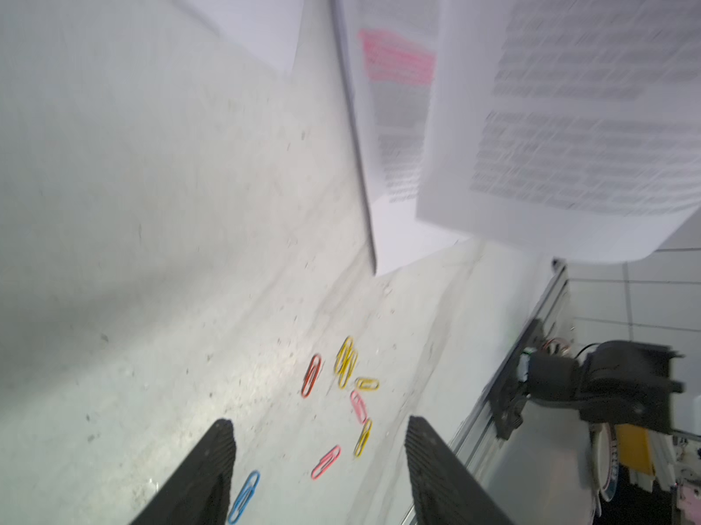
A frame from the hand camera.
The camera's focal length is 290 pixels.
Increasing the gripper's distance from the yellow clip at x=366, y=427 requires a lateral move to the left.
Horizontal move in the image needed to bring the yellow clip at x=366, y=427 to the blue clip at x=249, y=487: left.
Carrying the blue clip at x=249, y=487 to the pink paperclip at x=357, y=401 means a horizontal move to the right in the frame.
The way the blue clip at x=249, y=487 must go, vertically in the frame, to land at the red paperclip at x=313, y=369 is up.
